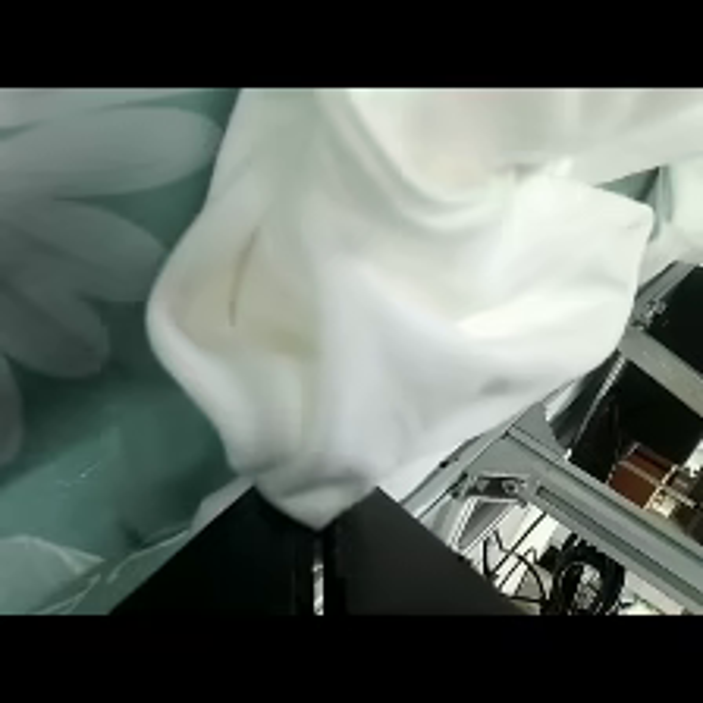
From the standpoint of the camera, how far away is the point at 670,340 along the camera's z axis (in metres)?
0.512

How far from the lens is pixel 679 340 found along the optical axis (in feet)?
1.682

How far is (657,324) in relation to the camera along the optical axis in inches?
20.32

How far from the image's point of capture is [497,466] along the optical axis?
1.231ft

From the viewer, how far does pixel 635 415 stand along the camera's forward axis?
563mm

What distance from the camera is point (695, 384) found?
469 mm

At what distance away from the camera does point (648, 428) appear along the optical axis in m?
0.562

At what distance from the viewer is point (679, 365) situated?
0.473 meters
